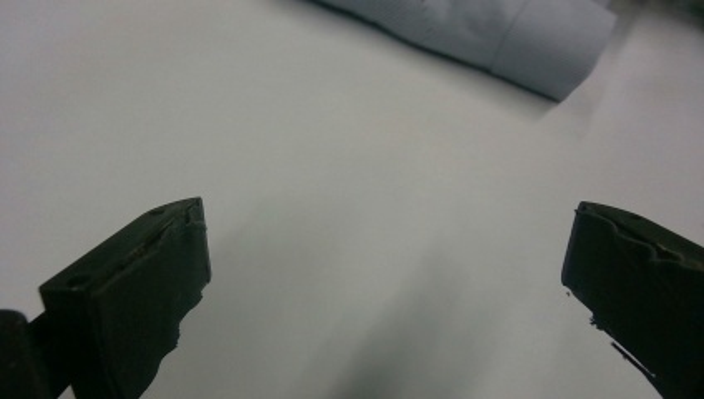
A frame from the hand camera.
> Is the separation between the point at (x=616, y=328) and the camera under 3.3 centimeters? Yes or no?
no
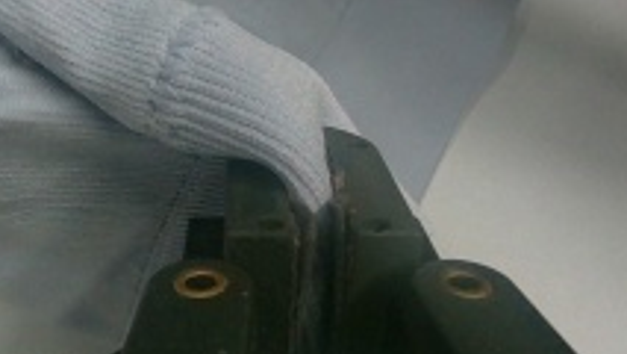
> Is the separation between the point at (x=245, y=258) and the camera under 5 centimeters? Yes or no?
no
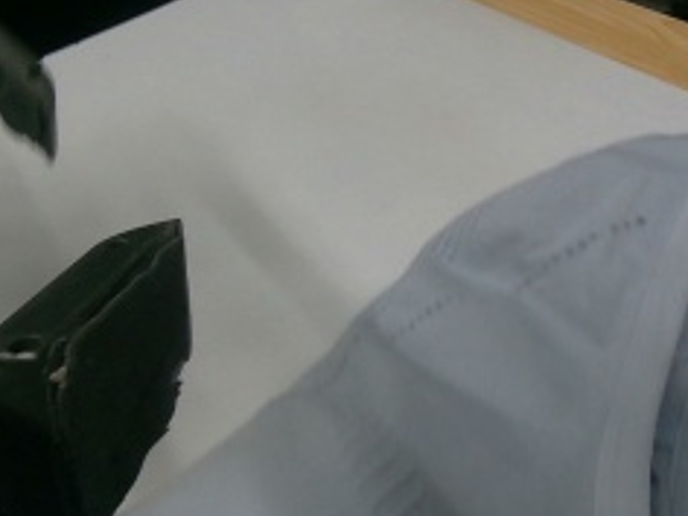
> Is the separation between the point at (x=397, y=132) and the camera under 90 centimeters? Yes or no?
yes
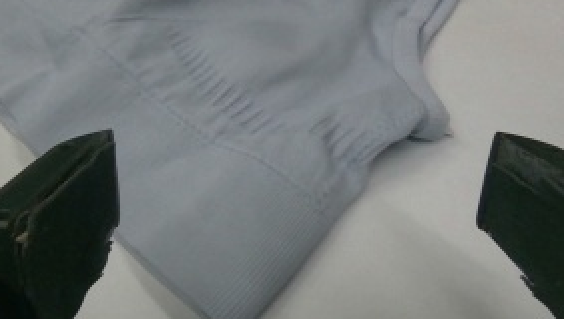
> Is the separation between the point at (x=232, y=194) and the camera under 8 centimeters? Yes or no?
no
